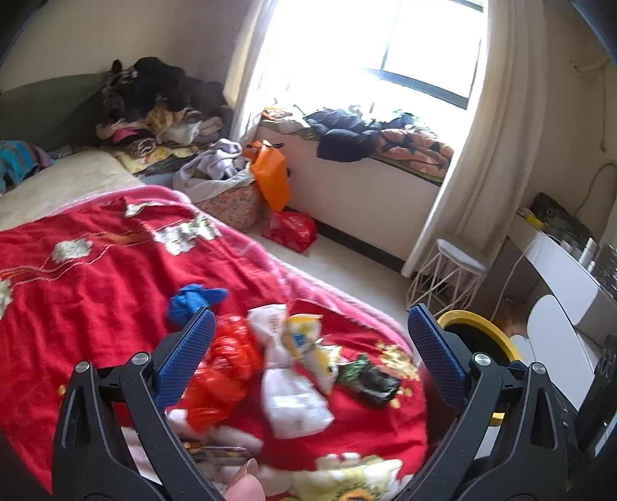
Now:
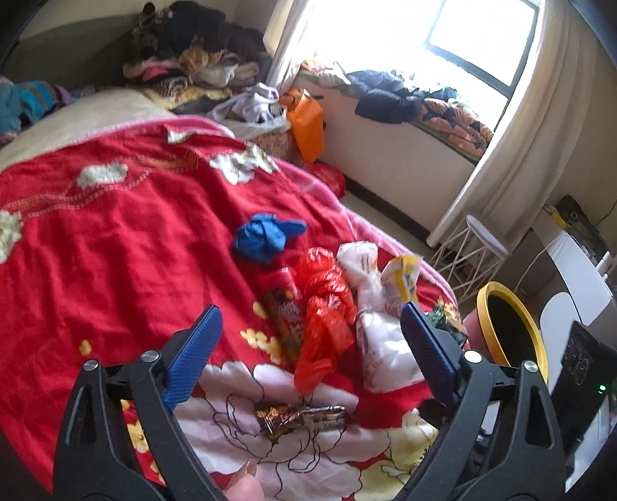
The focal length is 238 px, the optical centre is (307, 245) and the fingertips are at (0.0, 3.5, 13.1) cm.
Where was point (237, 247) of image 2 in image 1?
[168, 315]
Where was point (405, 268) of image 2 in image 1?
[298, 328]
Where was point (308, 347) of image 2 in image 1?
[190, 397]
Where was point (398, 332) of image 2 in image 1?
[290, 387]
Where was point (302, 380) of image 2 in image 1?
[193, 423]
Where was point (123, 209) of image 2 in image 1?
[86, 283]
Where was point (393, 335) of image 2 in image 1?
[284, 390]
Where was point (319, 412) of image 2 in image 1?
[220, 450]
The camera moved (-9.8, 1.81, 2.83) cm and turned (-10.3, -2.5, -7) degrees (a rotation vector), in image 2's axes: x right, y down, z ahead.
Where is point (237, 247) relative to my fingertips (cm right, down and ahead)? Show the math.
In image 1: (168, 315)
Lens distortion: too large to triangulate
Estimated depth ~ 24.4 cm
Right of the camera ~ -7.5 cm
Down from the camera ~ 0.2 cm
From the fingertips = (right, down, depth) - fingertips = (-7.5, 0.2, 24.4) - (0.0, 3.5, 13.1) = (-7.5, -3.3, 11.3) cm
Would closing now pinch that exact spot? no
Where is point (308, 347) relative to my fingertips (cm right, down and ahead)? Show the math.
In image 1: (190, 397)
Lens distortion: too large to triangulate
Estimated depth ~ 13.8 cm
Right of the camera ~ 0.0 cm
Down from the camera ~ 6.3 cm
From the fingertips = (right, down, depth) - fingertips = (0.0, 6.3, 13.8) - (0.0, 3.5, 13.1) = (0.0, 2.8, 0.7) cm
Would closing now pinch that exact spot? no
